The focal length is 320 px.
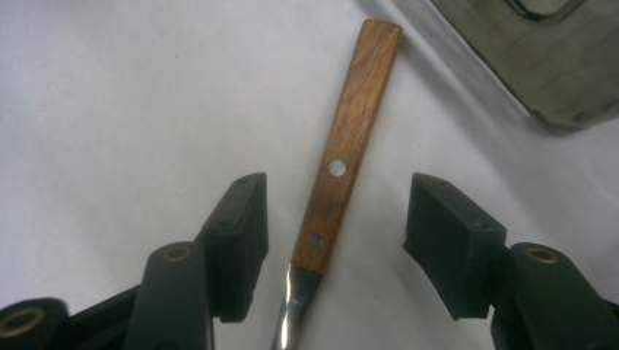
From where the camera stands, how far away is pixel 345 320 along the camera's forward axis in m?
0.119

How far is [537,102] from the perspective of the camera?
111mm

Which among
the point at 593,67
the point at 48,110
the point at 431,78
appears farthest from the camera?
the point at 48,110

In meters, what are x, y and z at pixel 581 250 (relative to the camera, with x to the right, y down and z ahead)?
(0.097, 0.027, 0.112)

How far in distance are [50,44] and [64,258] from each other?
102mm

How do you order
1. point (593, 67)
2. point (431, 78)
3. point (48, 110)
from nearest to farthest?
point (593, 67) < point (431, 78) < point (48, 110)

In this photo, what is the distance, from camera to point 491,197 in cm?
11.8

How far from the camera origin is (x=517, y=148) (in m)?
0.119

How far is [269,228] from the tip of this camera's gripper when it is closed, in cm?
3.2

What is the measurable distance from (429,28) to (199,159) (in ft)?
0.360

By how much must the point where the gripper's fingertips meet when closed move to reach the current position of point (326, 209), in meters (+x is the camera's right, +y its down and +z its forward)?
(-0.003, 0.006, 0.001)

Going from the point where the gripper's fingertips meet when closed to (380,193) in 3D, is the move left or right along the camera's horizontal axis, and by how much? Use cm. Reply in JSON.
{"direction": "right", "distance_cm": 1.9}

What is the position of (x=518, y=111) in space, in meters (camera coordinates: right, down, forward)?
(0.080, -0.024, 0.120)

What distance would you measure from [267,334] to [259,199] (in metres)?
0.063

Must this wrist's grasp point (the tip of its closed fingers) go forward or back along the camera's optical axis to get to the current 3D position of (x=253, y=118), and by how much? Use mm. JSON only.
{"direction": "forward", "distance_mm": 21}

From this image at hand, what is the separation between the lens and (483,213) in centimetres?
7.4

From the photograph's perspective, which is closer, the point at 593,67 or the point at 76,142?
the point at 593,67

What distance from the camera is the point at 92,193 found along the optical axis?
13.8 cm

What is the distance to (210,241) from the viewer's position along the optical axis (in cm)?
6.7

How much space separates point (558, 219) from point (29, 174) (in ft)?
0.722

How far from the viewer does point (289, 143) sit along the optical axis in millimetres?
130

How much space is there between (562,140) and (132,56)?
0.183 meters

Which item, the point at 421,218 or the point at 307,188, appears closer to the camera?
the point at 421,218

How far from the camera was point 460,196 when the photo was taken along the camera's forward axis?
0.268 ft

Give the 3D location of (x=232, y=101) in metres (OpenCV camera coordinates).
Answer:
(-0.033, -0.032, 0.136)

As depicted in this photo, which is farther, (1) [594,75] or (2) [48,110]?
(2) [48,110]

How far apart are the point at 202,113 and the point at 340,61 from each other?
6.3cm
